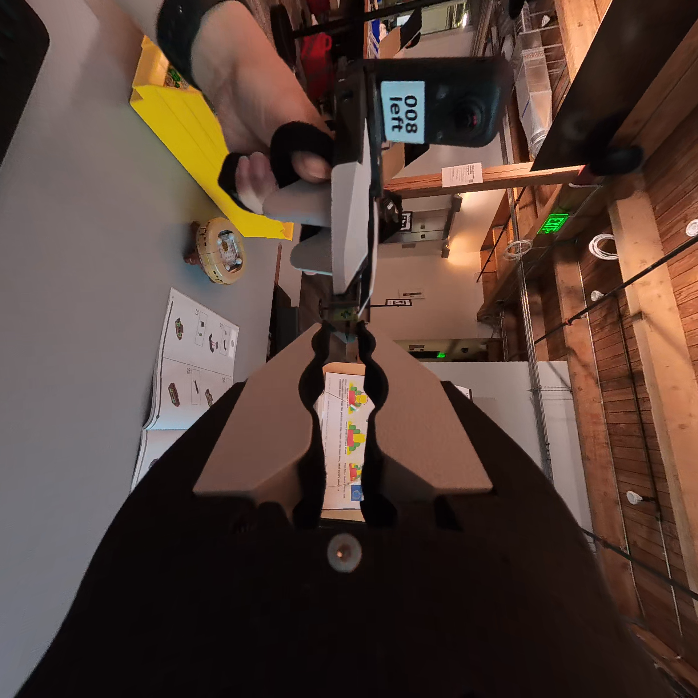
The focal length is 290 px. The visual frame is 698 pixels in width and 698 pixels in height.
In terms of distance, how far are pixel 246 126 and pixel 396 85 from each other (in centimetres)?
10.3

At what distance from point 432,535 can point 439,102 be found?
0.242m

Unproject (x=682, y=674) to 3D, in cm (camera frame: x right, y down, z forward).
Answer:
(279.9, 273.2, 245.5)

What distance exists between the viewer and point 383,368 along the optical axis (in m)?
0.100

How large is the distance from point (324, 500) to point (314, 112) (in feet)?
2.030

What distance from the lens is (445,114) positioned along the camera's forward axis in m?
0.195

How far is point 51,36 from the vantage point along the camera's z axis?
0.275 m

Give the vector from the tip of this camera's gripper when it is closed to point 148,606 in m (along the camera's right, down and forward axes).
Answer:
(-0.029, 0.052, -0.109)

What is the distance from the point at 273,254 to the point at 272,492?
2.459 feet

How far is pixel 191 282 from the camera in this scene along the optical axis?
1.485 ft

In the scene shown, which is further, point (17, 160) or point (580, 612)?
point (17, 160)

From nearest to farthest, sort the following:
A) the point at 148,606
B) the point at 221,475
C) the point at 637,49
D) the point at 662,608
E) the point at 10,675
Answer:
the point at 148,606 < the point at 221,475 < the point at 10,675 < the point at 637,49 < the point at 662,608

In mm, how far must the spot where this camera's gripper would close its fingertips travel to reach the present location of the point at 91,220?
335

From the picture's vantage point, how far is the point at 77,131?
0.296 metres

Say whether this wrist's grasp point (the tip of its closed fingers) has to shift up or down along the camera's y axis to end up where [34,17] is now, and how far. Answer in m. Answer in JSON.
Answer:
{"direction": "up", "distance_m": 0.267}

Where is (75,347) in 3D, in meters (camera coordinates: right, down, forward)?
(-0.273, -0.002, 0.292)

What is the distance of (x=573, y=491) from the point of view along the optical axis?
400.6 cm

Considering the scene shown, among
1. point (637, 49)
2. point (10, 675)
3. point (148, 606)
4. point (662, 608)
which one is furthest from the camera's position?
point (662, 608)

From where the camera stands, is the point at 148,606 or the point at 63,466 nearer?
the point at 148,606

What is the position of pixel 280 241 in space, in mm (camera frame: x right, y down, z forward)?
(-183, -287, 780)

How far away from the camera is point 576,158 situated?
9.605 feet

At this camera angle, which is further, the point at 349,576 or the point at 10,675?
the point at 10,675

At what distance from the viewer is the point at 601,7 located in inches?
140.80

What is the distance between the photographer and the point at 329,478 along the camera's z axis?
2.006ft

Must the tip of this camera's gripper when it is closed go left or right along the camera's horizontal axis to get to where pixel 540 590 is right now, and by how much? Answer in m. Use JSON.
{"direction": "right", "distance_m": 0.032}

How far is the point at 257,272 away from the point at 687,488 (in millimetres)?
3584

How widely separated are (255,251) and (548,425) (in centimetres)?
496.8
